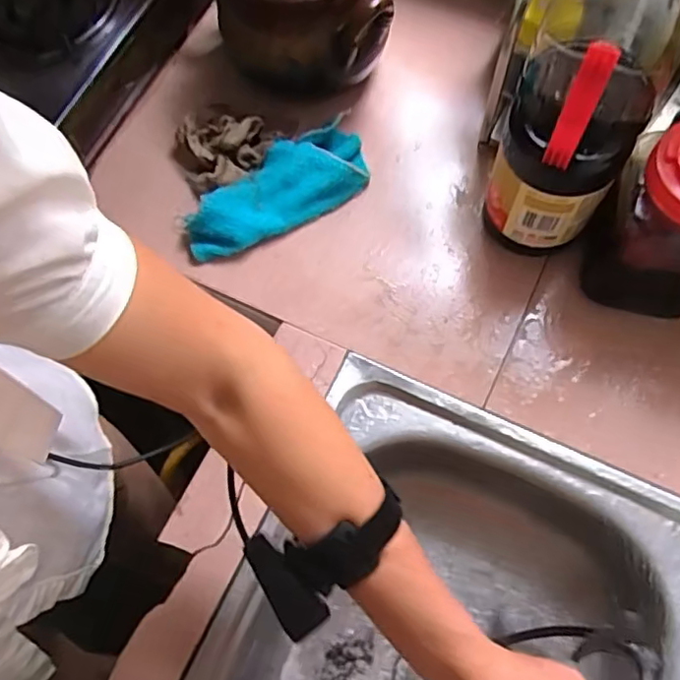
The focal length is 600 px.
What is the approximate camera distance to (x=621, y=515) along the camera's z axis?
0.53m

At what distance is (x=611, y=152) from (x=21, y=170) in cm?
44.0

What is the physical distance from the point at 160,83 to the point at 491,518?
622 millimetres

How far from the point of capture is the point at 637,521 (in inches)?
20.86

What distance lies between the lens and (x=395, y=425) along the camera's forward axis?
58.2 cm

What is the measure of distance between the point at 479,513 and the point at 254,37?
545 mm

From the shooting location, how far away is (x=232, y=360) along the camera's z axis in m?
0.33

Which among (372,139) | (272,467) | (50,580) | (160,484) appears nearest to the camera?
(272,467)

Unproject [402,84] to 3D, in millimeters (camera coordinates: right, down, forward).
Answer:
(75, -304, 733)

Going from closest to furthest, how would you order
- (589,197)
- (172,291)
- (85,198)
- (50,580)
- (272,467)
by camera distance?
1. (85,198)
2. (172,291)
3. (272,467)
4. (50,580)
5. (589,197)

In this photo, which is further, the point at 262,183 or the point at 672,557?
the point at 262,183

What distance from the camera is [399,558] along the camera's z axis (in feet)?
1.17

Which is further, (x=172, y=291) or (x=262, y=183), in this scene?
(x=262, y=183)

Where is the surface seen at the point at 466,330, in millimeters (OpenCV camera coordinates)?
(126, -9, 597)

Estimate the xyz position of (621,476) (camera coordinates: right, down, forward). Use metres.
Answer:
(0.257, 0.125, 0.543)

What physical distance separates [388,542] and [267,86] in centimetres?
55.5

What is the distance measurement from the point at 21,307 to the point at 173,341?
0.09m

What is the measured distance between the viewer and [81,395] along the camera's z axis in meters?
0.55

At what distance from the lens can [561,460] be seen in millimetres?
551

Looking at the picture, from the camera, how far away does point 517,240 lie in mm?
604

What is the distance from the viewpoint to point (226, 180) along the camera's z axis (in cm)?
65.6

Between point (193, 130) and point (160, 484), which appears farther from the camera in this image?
point (160, 484)
